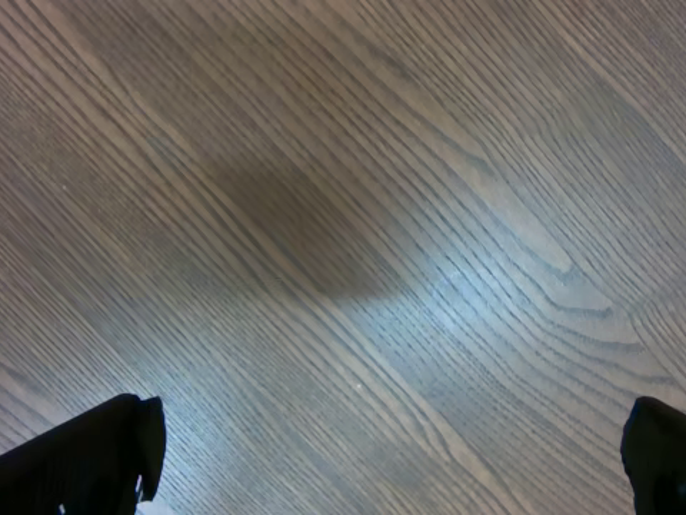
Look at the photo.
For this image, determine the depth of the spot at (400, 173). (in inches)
10.6 inches, roughly.
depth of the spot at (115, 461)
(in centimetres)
About 9.0 centimetres.
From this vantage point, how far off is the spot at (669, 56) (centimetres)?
Approximately 25.8 centimetres.
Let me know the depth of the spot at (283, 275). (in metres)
It's 0.276 metres away.
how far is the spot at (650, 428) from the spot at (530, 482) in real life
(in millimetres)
About 248 millimetres.
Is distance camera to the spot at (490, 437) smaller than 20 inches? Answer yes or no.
yes
